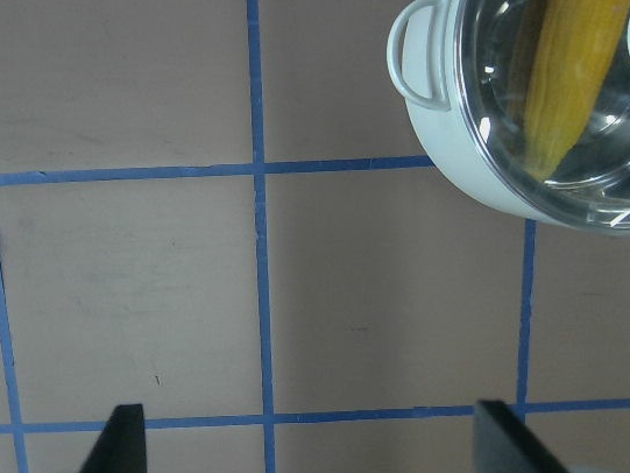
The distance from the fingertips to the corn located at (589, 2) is 353 mm.
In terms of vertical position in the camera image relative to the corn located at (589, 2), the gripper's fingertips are further down.
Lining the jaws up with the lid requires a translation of 189 mm to the right and 158 mm up.
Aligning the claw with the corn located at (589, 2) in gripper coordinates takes 208 mm to the right and 182 mm up.
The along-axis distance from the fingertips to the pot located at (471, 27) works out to 185 mm.
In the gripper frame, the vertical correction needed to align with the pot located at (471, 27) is 157 mm up.
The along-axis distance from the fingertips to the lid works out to 242 mm.
